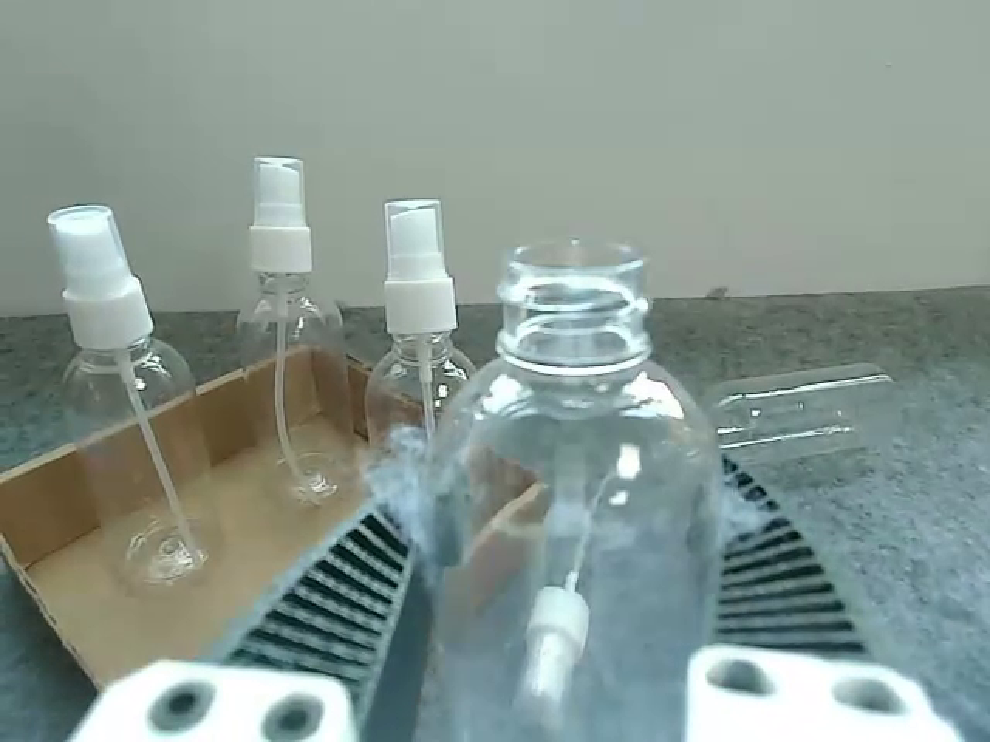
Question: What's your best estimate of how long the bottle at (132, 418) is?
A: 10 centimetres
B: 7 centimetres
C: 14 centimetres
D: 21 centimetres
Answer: C

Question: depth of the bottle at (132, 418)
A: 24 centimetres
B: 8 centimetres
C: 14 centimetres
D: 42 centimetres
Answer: A

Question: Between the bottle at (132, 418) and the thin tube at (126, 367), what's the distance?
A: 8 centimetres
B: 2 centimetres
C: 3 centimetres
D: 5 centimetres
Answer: B

